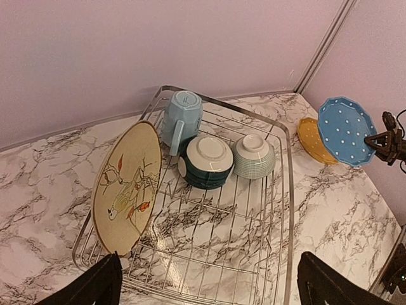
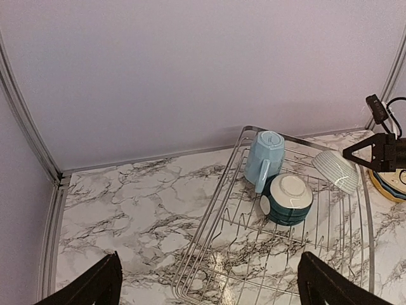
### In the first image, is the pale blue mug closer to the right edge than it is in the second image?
No

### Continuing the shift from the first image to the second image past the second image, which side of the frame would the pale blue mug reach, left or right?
Right

